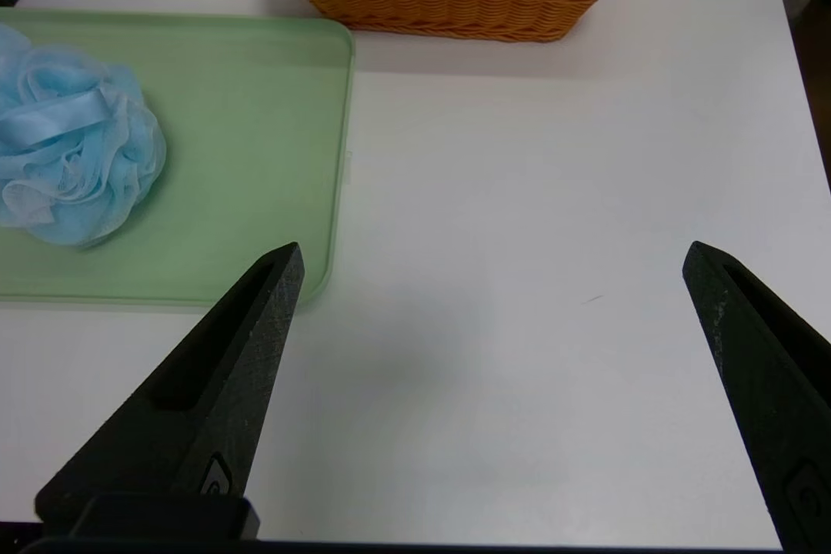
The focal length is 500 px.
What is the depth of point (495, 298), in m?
0.373
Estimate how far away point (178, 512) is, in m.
0.056
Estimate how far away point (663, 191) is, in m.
0.406
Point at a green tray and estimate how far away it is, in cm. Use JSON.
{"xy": [260, 154], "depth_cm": 40.7}
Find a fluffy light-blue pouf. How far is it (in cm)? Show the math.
Location: (44, 145)
Opposite edges: (6, 227), (83, 50)
Span in the image = √((83 - 6)² + (227 - 50)²) = 193 px
True span ≈ 12.4 cm
Depth = focal length × true span / span in the image = 500 × 12.4 / 193 = 32.1 cm
